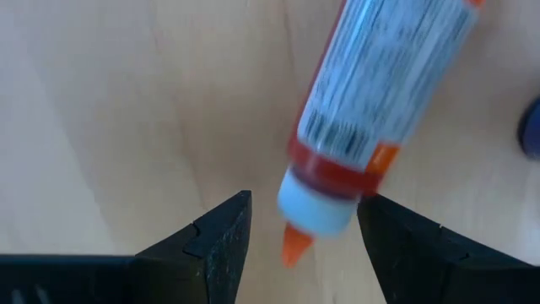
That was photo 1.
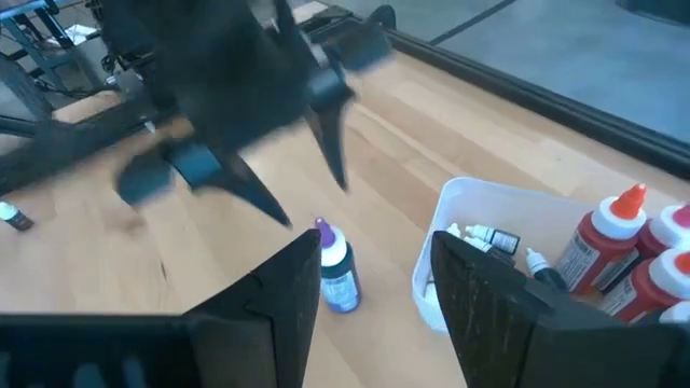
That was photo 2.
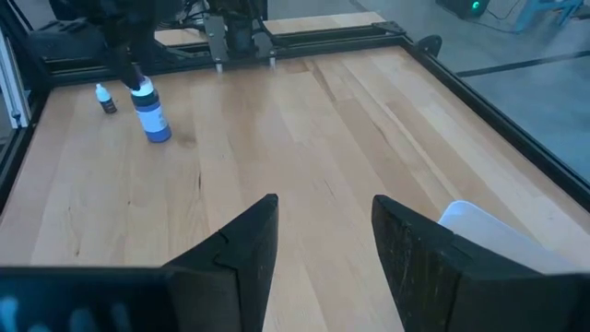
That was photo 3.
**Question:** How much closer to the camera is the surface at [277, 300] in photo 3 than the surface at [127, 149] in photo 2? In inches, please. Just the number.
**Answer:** 9.0

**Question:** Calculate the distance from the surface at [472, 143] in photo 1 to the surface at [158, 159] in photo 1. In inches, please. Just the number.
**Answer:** 4.9

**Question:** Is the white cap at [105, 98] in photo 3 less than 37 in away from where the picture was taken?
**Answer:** Yes

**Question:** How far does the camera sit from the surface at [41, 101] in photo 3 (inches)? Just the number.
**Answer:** 19.7

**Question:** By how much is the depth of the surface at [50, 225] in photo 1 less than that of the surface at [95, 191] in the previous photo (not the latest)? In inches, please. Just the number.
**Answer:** 14.1

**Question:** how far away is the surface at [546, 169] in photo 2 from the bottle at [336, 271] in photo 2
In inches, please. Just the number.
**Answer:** 11.2

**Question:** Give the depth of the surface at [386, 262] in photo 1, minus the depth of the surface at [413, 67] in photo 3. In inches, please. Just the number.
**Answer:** -21.5

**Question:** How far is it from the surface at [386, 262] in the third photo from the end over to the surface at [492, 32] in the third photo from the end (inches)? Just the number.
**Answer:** 3.4

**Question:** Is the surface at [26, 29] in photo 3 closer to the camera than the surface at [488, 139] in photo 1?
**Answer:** No

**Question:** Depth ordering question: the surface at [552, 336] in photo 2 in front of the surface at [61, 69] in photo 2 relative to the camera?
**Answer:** Yes

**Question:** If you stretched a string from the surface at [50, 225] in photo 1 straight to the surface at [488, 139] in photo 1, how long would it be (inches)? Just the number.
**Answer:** 7.4

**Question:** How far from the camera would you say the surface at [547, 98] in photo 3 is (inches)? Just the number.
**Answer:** 83.6

